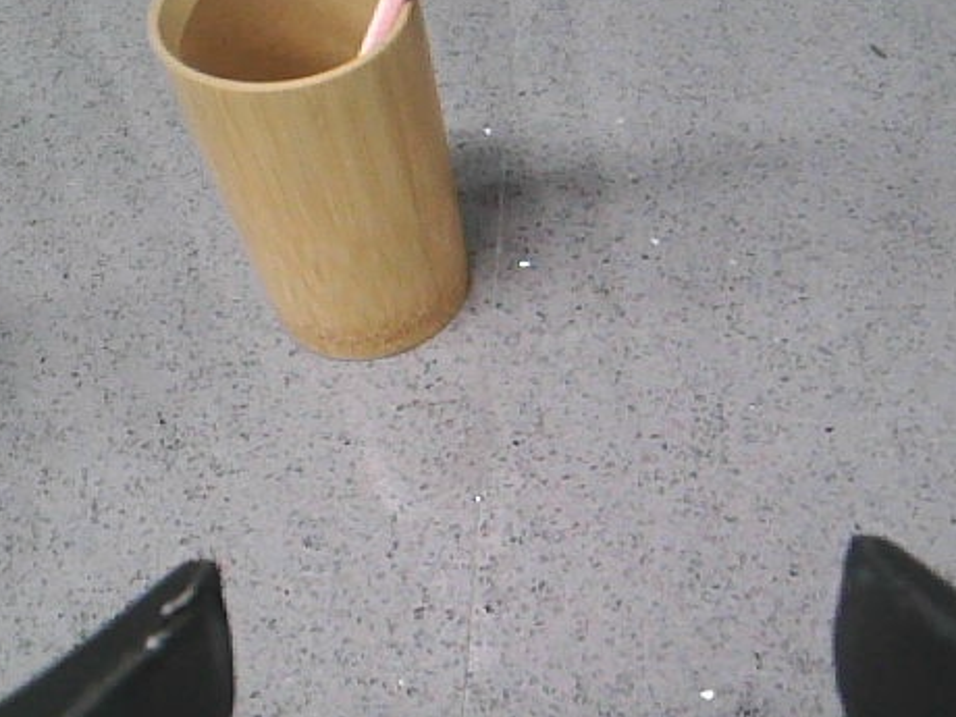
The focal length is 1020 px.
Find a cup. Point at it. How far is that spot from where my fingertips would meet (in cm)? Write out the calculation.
Where the fingertips would meet: at (551, 626), depth ≈ 11.7 cm
Cup: at (321, 140), depth ≈ 29.5 cm
Forward = object depth − fingertip depth = 29.5 − 11.7 = 17.8 cm
Right of the fingertips ≈ -6.2 cm
Down from the fingertips ≈ -9.1 cm
Straight-line distance = √(forward² + right² + down²) = √(17.8² + (-6.2)² + (-9.1)²) = 20.9 cm
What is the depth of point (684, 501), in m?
0.340
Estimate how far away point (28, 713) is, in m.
0.082
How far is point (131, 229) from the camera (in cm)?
43.4
